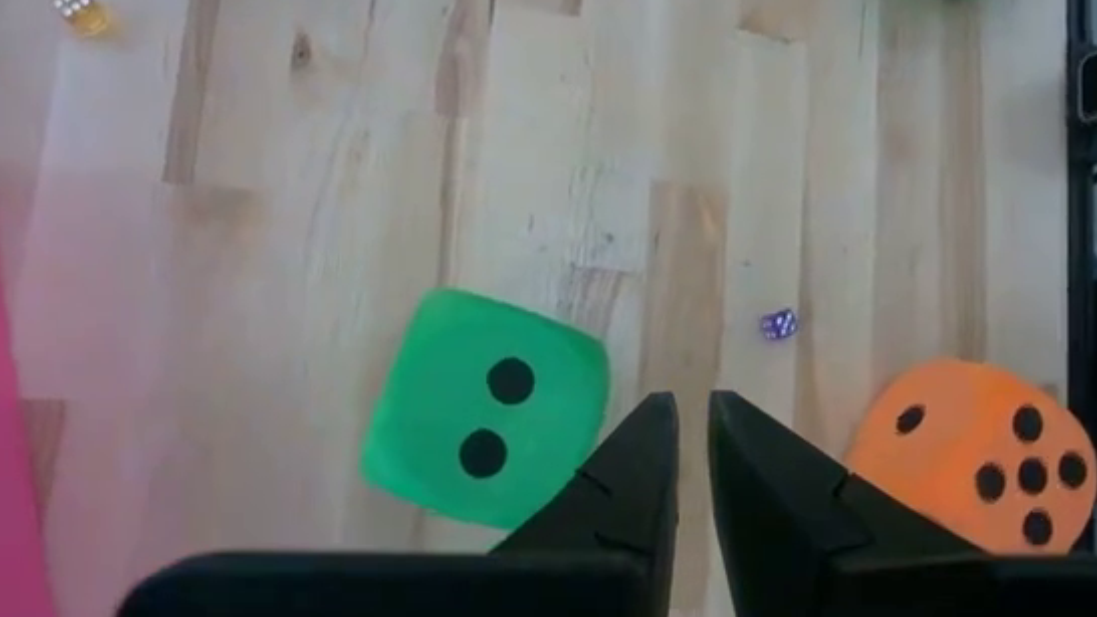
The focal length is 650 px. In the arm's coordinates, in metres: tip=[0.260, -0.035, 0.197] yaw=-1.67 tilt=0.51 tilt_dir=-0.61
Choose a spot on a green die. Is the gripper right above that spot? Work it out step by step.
Green die: pixel (495, 394)
Going straight down, the gripper lands at: (569, 385)
Offset right in the image ≈ -0.027 m
Offset up in the image ≈ -0.003 m
Image right, in the arm's axes = (cos(yaw), sin(yaw)) = (cos(-1.67), sin(-1.67)) = (-0.099, -0.995)
Image up, in the arm's axes = (-sin(yaw), cos(yaw)) = (0.995, -0.099)
Move = offset right × image right + offset up × image up = -0.027 × (-0.099, -0.995) + (-0.003) × (0.995, -0.099) = (0.000, 0.027) m
New position = tip + move = (0.260, -0.035) + (0.000, 0.027) = (0.260, -0.008) m
Length of the move = √(0.000² + 0.027²) = 0.027 m
Lined up (within 0.02 m)? 0.027 ≥ 0.02, so no
